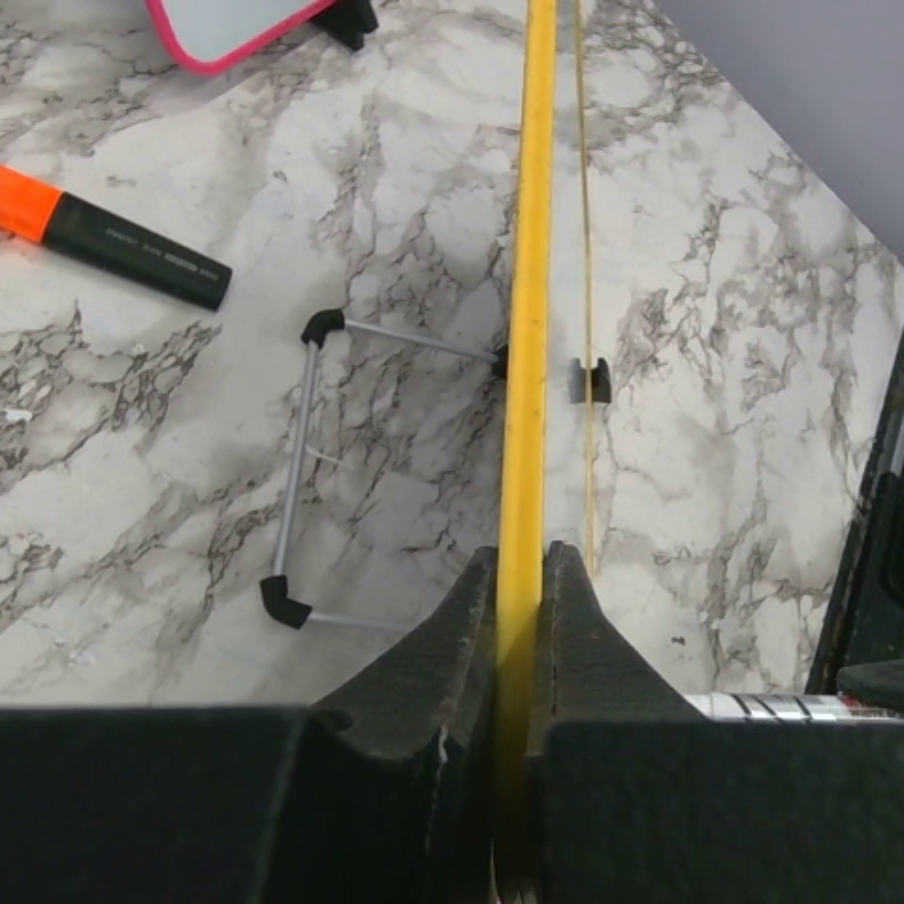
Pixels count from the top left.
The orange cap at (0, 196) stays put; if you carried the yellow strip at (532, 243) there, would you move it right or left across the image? left
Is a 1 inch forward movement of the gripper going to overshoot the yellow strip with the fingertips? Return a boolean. false
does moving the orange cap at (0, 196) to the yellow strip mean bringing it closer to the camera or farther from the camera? closer
